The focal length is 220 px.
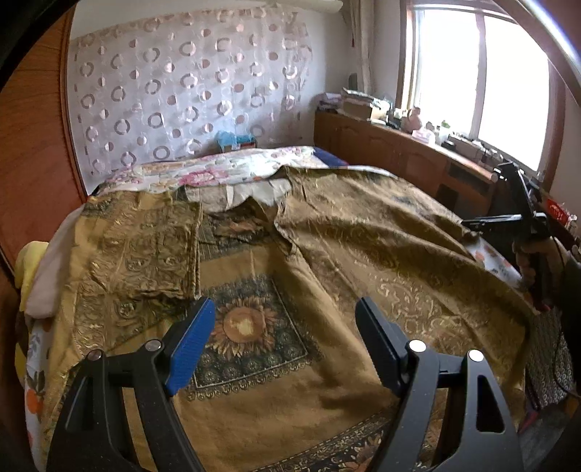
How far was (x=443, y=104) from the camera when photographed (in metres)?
1.158

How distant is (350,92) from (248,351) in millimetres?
1952

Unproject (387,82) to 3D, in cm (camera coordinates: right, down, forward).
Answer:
(91.6, -143.2, 144.8)

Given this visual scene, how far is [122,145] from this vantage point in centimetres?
139.5

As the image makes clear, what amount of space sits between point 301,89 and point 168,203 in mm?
2019

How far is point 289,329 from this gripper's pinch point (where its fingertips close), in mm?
44

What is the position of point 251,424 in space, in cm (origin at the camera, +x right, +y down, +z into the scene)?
(-2.0, 11.0, 10.4)

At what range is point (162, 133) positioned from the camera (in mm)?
1506

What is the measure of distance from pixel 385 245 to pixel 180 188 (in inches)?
12.57

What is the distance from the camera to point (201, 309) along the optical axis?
0.097m

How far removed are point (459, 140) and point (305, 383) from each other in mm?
1731

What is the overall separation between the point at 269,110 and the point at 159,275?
1.994 metres

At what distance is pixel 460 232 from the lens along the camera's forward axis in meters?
0.267

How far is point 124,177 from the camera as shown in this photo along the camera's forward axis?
96.0 cm

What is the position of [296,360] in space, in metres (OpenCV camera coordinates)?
(0.008, 0.080, 0.142)

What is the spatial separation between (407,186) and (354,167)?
0.121 meters

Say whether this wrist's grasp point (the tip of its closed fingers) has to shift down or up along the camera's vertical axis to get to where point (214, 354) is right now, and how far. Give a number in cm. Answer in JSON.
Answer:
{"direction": "down", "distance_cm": 4.3}

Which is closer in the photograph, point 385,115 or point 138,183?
point 138,183

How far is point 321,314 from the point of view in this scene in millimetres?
169

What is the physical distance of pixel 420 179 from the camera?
47.26 inches

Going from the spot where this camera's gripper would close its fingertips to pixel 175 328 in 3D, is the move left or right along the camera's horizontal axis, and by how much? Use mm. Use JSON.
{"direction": "left", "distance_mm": 45}

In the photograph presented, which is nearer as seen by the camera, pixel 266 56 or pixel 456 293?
pixel 456 293

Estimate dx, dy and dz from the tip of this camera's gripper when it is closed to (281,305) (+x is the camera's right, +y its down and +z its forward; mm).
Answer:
(-2, 14, 50)

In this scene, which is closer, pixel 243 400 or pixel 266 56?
pixel 243 400

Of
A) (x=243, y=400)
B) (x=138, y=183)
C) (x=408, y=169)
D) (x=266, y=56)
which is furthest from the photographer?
(x=266, y=56)

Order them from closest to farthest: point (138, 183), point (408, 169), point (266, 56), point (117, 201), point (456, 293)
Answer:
1. point (456, 293)
2. point (117, 201)
3. point (138, 183)
4. point (408, 169)
5. point (266, 56)

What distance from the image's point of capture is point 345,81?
1.829 m
